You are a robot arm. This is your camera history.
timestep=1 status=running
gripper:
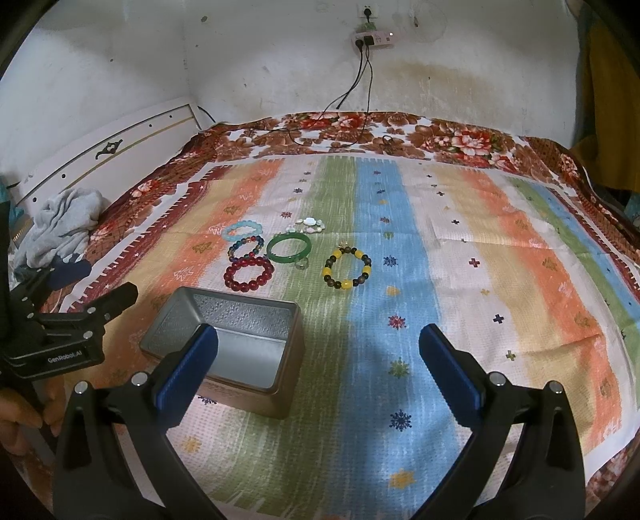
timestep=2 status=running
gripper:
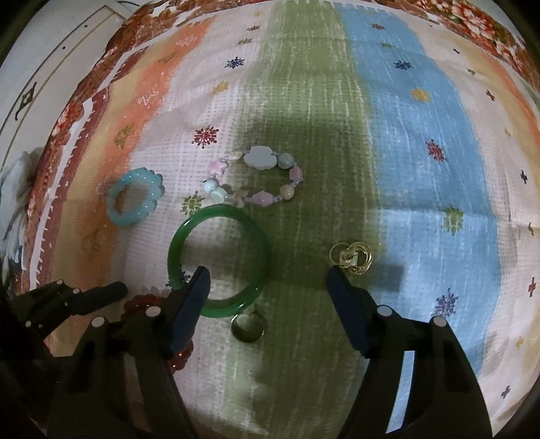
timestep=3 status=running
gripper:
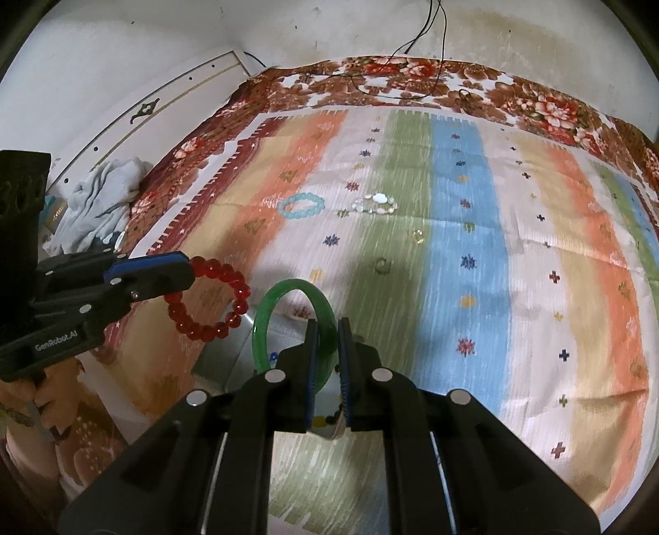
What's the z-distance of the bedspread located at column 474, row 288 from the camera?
273 mm.
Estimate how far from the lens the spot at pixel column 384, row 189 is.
398 mm.
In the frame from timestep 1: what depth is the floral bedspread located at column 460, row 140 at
775 mm.
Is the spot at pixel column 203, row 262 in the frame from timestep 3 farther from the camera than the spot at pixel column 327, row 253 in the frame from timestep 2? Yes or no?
Yes.
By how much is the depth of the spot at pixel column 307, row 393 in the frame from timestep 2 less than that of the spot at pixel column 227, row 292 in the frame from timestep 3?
229 mm.
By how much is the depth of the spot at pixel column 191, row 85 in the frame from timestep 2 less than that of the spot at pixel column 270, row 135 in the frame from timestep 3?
414 mm.
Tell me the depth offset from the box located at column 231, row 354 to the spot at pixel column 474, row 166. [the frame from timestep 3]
147 mm.
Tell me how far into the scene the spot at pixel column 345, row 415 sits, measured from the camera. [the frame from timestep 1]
193 mm.
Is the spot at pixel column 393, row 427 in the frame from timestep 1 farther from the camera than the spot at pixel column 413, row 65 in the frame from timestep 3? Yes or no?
No.
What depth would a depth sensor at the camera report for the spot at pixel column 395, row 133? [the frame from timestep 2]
128 mm.
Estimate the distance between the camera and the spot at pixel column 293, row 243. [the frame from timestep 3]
363 mm.
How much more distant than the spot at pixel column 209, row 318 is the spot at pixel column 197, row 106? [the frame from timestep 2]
52 mm.
